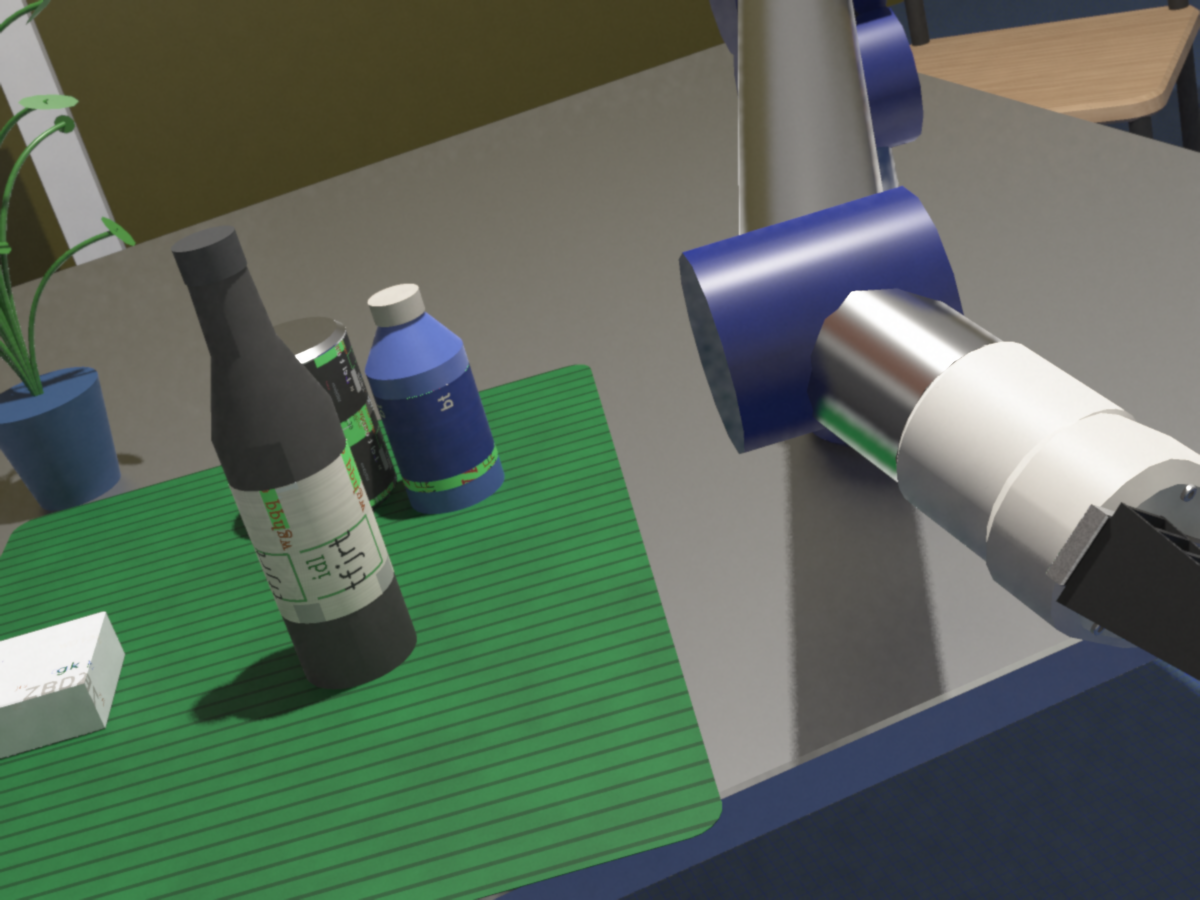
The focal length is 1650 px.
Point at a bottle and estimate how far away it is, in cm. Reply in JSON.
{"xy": [294, 479], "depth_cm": 77.1}
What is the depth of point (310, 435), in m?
0.77
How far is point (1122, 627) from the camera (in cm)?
41.4
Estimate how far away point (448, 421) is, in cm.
94.4
